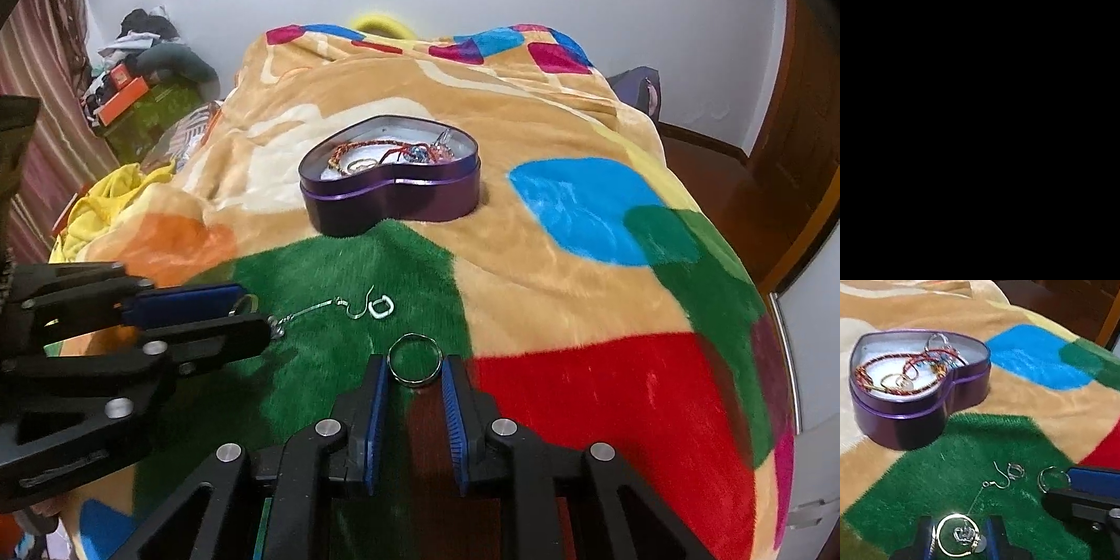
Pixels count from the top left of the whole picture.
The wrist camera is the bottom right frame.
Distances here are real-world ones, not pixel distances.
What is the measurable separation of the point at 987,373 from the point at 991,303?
182mm

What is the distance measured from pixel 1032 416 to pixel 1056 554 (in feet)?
0.32

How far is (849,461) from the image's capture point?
152mm

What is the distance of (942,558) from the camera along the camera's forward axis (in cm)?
12.4

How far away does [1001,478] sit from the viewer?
0.16 m

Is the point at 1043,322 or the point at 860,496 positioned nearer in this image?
the point at 860,496

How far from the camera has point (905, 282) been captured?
1.663 ft

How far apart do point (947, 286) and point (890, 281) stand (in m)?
0.14

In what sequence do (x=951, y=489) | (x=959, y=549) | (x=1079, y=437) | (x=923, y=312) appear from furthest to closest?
(x=923, y=312) > (x=1079, y=437) > (x=951, y=489) > (x=959, y=549)

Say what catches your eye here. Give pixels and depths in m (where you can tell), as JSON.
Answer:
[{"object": "purple heart-shaped tin", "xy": [914, 418], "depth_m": 0.156}, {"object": "crown charm", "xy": [957, 536], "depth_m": 0.134}, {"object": "chain", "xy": [1006, 486]}]

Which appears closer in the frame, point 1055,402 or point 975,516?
point 975,516

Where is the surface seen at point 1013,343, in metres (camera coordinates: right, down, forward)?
(0.033, -0.073, 0.272)

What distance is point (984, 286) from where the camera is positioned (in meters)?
0.52

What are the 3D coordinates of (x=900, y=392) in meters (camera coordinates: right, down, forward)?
(-0.049, -0.017, 0.175)

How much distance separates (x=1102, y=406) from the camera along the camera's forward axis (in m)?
0.22

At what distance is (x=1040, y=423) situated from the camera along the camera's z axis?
0.612 ft

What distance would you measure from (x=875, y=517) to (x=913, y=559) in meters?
0.06

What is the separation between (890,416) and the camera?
0.15 metres
